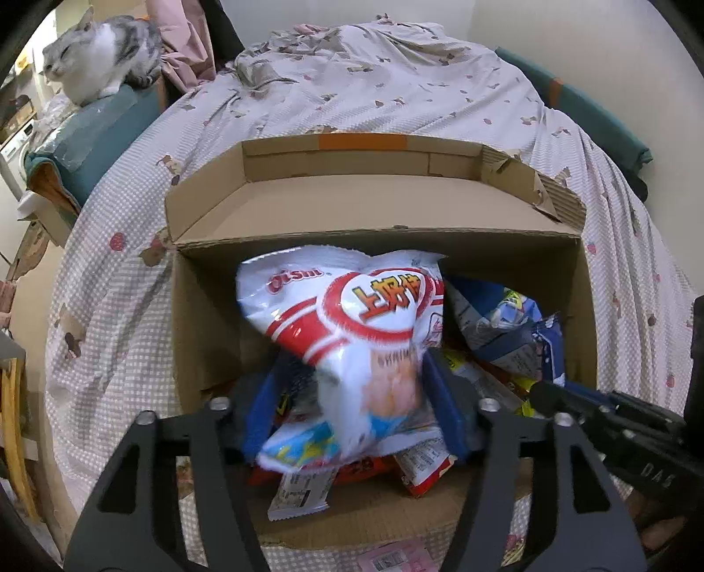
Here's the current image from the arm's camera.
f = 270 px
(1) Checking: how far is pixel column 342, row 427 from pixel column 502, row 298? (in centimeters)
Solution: 12.0 cm
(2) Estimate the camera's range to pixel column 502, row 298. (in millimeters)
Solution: 148 mm
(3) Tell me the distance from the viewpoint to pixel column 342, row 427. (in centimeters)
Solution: 8.8 cm
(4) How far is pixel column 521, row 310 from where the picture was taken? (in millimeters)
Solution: 146 mm
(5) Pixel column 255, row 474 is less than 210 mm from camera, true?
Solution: yes
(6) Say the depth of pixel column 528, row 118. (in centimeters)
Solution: 51.0 cm
